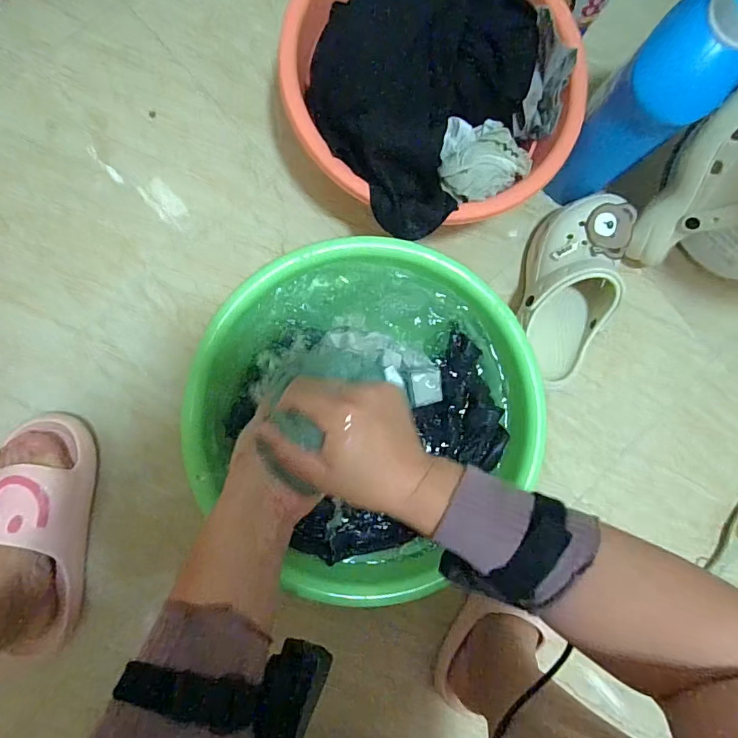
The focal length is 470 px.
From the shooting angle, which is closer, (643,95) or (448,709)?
(643,95)

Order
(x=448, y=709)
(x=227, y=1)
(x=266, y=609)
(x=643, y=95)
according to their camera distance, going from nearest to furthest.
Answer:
(x=266, y=609) → (x=643, y=95) → (x=448, y=709) → (x=227, y=1)

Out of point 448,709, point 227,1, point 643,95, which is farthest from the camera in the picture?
point 227,1

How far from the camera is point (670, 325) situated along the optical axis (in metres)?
0.66

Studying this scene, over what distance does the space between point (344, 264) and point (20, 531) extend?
43.2 centimetres

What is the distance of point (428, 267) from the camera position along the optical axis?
499 mm

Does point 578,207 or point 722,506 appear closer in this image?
point 578,207

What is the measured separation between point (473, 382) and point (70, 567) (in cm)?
50.3

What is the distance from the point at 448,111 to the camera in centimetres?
49.5

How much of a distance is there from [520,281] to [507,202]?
0.14 meters

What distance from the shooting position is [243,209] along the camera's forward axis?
60.1 cm

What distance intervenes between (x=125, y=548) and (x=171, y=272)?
0.34m

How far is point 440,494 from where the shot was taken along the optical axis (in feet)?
1.05

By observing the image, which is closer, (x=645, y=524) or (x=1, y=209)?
(x=1, y=209)

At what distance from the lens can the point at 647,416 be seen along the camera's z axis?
649 millimetres

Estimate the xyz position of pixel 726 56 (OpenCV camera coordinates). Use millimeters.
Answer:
(331, -290, 432)

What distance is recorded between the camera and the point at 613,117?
53.3 centimetres

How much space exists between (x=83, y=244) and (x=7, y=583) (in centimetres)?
38.6

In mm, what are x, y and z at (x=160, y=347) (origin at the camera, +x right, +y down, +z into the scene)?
(-260, -27, 580)

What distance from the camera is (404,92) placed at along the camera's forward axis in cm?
47.9

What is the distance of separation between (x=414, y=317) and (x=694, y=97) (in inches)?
13.67

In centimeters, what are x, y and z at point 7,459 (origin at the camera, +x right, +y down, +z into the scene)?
(-39.5, 9.8, 50.8)

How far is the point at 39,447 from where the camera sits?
19.49 inches
